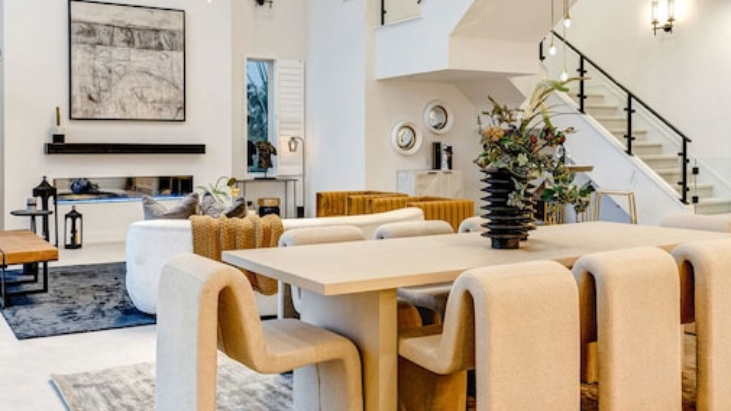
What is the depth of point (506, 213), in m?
3.490
